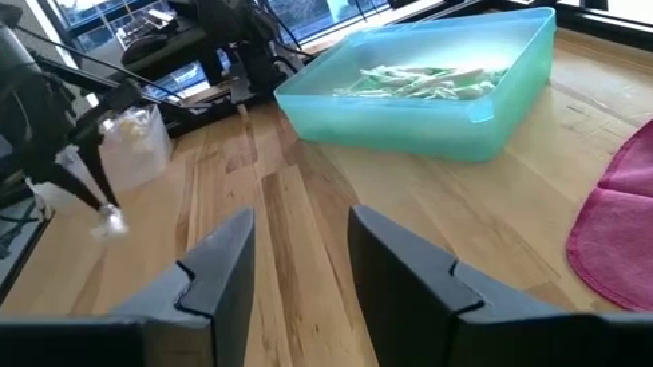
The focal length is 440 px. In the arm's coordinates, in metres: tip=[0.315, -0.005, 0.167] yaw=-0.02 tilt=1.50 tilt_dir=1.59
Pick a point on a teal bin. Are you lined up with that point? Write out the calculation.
Teal bin: at (455, 129)
Going straight down, the gripper lands: below the picture
Error right in the picture ≈ 0.106 m
Error up in the picture ≈ 0.251 m
Picture right, in the arm's axes = (cos(yaw), sin(yaw)) = (cos(-0.02), sin(-0.02)) = (1.000, -0.020)
Picture up, in the arm's axes = (-sin(yaw), cos(yaw)) = (0.020, 1.000)
Move = error right × picture right + error up × picture up = 0.106 × (1.000, -0.020) + 0.251 × (0.020, 1.000) = (0.111, 0.249) m
Target = tip + move = (0.315, -0.005) + (0.111, 0.249) = (0.426, 0.244) m
Distance to move = √(0.111² + 0.249²) = 0.273 m
Lined up (within 0.02 m)? 0.273 ≥ 0.02, so no
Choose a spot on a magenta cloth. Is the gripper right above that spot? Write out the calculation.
Magenta cloth: at (628, 235)
Going straight down, the gripper lands: below the picture
Error right in the picture ≈ 0.157 m
Error up in the picture ≈ 0.129 m
Picture right, in the arm's axes = (cos(yaw), sin(yaw)) = (cos(-0.02), sin(-0.02)) = (1.000, -0.020)
Picture up, in the arm's axes = (-sin(yaw), cos(yaw)) = (0.020, 1.000)
Move = error right × picture right + error up × picture up = 0.157 × (1.000, -0.020) + 0.129 × (0.020, 1.000) = (0.160, 0.126) m
Target = tip + move = (0.315, -0.005) + (0.160, 0.126) = (0.475, 0.121) m
Distance to move = √(0.160² + 0.126²) = 0.204 m
Lined up (within 0.02 m)? 0.204 ≥ 0.02, so no
